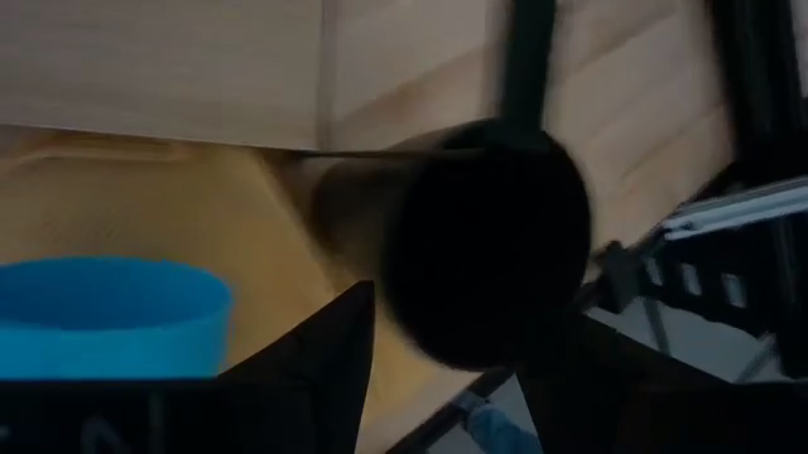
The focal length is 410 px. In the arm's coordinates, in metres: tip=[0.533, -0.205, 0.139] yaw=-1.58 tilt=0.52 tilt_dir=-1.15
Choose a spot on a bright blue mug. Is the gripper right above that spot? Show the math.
Bright blue mug: pixel (94, 327)
Going straight down, the gripper lands at: (339, 248)
Offset right in the picture ≈ -0.089 m
Offset up in the picture ≈ -0.014 m
Picture right, in the arm's axes = (cos(yaw), sin(yaw)) = (cos(-1.58), sin(-1.58)) = (-0.009, -1.000)
Picture up, in the arm's axes = (-sin(yaw), cos(yaw)) = (1.000, -0.009)
Move = offset right * picture right + offset up * picture up = -0.089 * (-0.009, -1.000) + (-0.014) * (1.000, -0.009) = (-0.013, 0.089) m
New position = tip + move = (0.533, -0.205) + (-0.013, 0.089) = (0.520, -0.116) m
Distance to move = sqrt((-0.013)^2 + 0.089^2) = 0.090 m
Lined up (within 0.02 m)? 0.090 >= 0.02, so no
